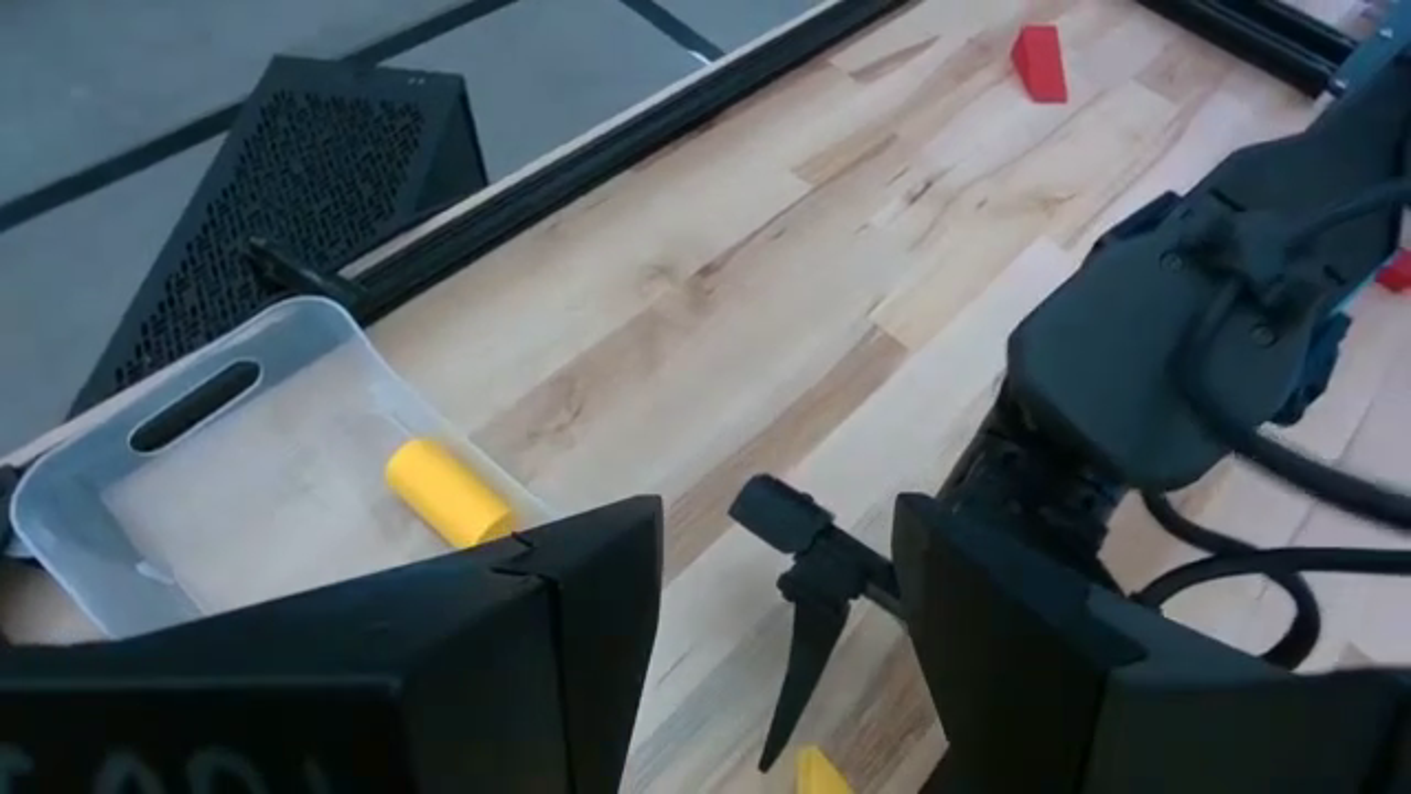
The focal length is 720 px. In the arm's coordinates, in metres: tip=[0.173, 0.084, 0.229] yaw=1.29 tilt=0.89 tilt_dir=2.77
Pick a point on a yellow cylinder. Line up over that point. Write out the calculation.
Yellow cylinder: pixel (448, 490)
Where the gripper would land: (674, 726)
Offset right in the picture ~ -0.111 m
Offset up in the picture ~ 0.097 m
Picture right, in the arm's axes = (cos(yaw), sin(yaw)) = (cos(1.29), sin(1.29)) = (0.277, 0.961)
Picture up, in the arm's axes = (-sin(yaw), cos(yaw)) = (-0.961, 0.277)
Move = offset right * picture right + offset up * picture up = -0.111 * (0.277, 0.961) + 0.097 * (-0.961, 0.277) = (-0.124, -0.080) m
Goal = tip + move = (0.173, 0.084) + (-0.124, -0.080) = (0.049, 0.004) m
Distance to move = sqrt((-0.124)**2 + (-0.080)**2) = 0.148 m
Lined up before the move (within 0.02 m)? 0.148 >= 0.02, so no
